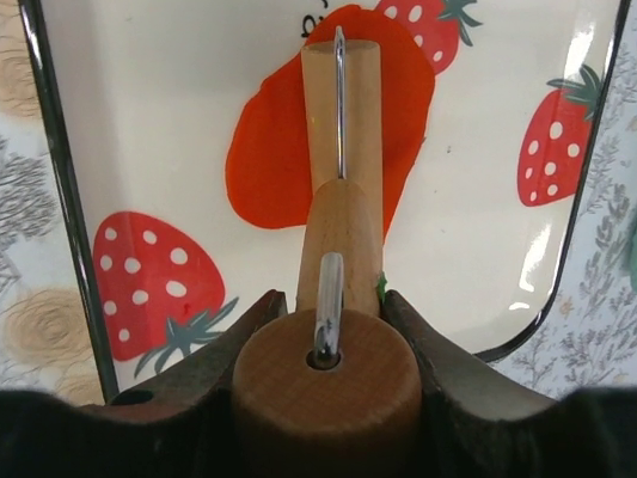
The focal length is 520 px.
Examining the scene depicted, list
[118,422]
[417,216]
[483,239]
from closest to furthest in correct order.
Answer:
[118,422], [417,216], [483,239]

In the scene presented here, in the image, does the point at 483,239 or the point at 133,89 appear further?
the point at 483,239

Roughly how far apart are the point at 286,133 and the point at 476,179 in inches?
4.51

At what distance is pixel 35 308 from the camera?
0.720 feet

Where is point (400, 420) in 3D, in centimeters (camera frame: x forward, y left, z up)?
(7.7, -1.2, -2.7)

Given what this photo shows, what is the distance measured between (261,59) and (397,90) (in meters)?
0.066

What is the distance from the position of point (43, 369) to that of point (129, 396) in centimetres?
18.4

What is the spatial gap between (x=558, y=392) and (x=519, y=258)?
0.505 ft

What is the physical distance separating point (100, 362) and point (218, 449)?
18.2 centimetres

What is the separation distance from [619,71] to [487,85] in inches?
3.77

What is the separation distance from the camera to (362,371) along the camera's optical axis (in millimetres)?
84

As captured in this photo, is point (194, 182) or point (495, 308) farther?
point (495, 308)

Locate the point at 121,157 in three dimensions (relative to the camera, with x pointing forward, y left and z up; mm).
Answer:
(205, 77, 32)

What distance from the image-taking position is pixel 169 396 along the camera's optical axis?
7.5 cm

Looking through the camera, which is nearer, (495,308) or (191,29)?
(191,29)

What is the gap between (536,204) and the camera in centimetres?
30.5

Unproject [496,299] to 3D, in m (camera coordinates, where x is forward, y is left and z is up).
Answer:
(0.329, -0.114, -0.039)

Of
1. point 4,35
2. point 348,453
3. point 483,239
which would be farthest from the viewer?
point 483,239

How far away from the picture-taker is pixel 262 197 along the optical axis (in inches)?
9.22

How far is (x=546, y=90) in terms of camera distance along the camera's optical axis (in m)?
0.270

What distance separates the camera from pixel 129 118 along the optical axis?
0.656 ft

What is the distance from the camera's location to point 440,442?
71 millimetres

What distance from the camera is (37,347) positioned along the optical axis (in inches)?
8.95
